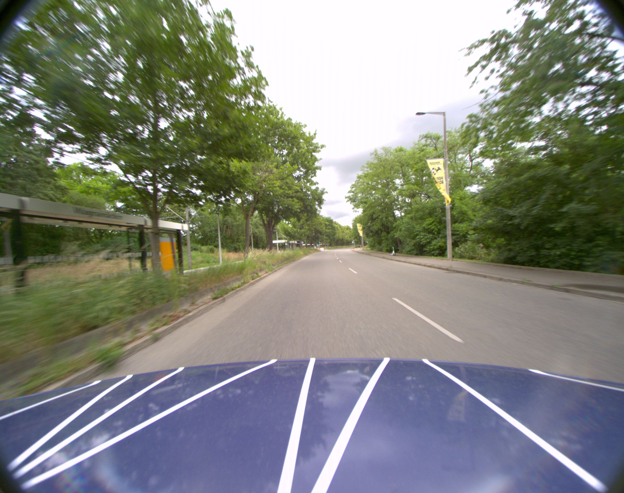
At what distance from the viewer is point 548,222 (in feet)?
31.7

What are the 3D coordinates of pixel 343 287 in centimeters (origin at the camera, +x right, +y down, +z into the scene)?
(123, 154, 875)

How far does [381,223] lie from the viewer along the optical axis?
97.8 feet

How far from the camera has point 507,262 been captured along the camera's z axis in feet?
41.2

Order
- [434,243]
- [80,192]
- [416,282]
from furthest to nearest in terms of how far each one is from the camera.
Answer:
[80,192]
[434,243]
[416,282]

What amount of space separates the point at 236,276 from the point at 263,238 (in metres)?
56.1

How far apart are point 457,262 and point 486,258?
7.05 feet

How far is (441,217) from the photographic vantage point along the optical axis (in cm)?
1906

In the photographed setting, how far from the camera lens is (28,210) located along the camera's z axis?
5156 mm

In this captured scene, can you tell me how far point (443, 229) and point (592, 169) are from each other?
40.2 feet

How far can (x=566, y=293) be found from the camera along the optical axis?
6.28m

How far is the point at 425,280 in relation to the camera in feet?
31.7

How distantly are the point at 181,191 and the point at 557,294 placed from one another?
10566 mm

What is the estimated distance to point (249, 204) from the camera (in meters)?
16.9

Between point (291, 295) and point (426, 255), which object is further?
point (426, 255)

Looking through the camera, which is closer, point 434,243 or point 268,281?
point 268,281

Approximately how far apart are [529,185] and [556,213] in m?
2.11

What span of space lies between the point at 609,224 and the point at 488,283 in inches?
160

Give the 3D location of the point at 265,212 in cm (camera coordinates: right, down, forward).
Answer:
(-425, -327, 1969)

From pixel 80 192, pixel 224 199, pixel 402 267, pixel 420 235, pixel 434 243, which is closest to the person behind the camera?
pixel 224 199

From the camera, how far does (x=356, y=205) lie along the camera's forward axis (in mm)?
39411

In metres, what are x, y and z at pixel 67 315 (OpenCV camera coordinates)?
(-3.92, 1.06, 3.49)

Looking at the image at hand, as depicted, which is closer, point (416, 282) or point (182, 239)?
point (416, 282)
